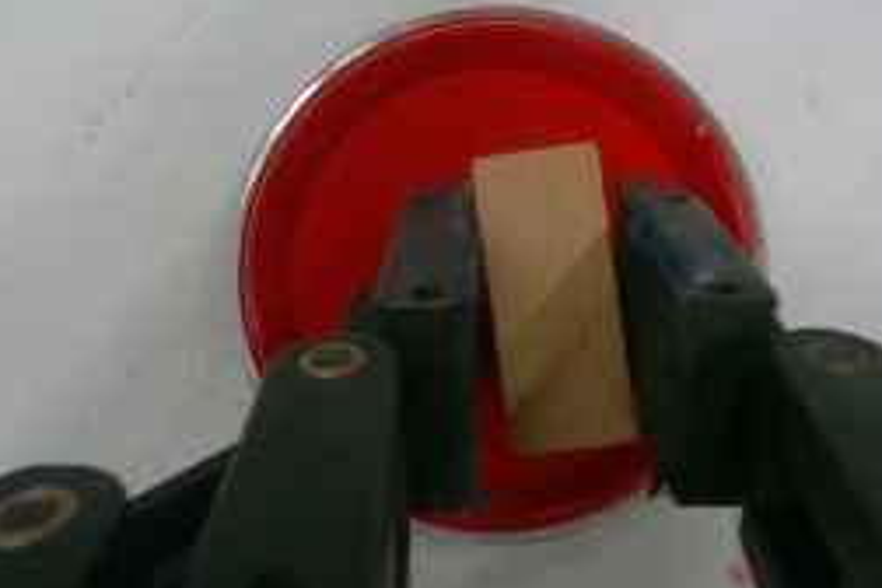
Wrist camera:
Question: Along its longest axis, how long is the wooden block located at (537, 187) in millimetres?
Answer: 36 millimetres.

